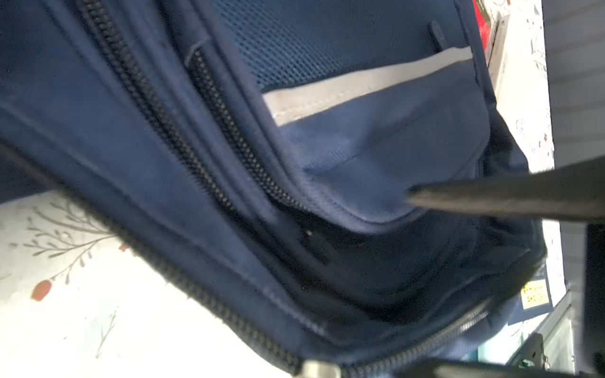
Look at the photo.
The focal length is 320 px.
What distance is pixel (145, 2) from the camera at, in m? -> I'd say 0.087 metres.
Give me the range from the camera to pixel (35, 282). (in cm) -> Estimated at 14.5 centimetres.
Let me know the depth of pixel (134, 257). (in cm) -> 16.6 centimetres from the camera.
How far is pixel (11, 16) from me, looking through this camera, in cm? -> Depth: 8.4 centimetres.
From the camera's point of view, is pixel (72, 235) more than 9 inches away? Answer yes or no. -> no
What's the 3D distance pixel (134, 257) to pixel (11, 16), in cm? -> Just about 11.0 centimetres.
